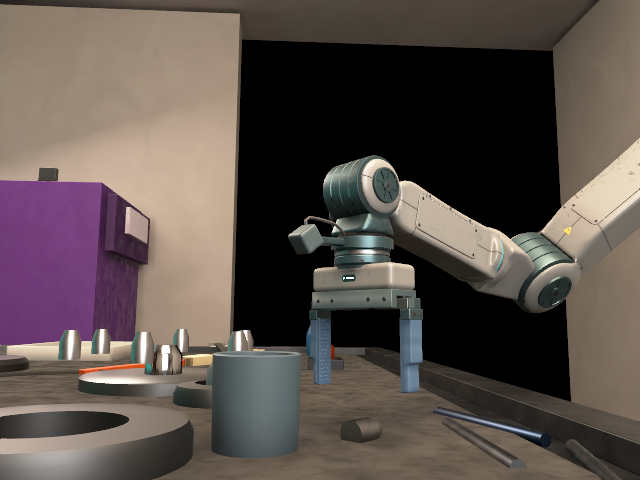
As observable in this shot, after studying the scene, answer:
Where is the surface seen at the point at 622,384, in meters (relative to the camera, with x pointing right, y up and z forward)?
(1.579, -0.754, 2.968)

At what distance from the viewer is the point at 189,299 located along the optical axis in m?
3.179

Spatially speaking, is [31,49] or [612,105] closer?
[612,105]

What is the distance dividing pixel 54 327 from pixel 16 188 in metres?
0.641

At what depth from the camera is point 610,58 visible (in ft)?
10.273

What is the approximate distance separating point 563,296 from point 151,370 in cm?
72.7

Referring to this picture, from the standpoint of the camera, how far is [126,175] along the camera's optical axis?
3257 millimetres

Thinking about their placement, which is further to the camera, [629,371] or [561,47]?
[561,47]

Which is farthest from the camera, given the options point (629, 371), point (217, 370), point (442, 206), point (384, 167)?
point (629, 371)

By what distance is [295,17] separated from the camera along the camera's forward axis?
3.530 meters

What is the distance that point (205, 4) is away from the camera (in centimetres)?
339.4

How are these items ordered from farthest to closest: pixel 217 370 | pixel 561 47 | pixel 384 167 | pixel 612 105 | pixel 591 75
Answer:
pixel 561 47, pixel 591 75, pixel 612 105, pixel 384 167, pixel 217 370

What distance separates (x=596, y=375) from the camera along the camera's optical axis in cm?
321.8

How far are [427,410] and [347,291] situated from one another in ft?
0.994

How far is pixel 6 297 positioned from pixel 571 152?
3.219 m

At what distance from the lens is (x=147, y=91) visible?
3.334 metres

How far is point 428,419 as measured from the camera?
0.745 m

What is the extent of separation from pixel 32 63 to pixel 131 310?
158.0 centimetres

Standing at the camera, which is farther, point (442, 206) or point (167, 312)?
point (167, 312)

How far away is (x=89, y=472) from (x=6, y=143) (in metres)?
3.338

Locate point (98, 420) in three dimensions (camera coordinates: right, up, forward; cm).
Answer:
(-22.7, -18.5, 58.4)

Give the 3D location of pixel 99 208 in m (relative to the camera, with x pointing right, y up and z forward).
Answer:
(-0.979, 0.140, 2.523)

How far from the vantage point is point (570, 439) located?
0.597 metres
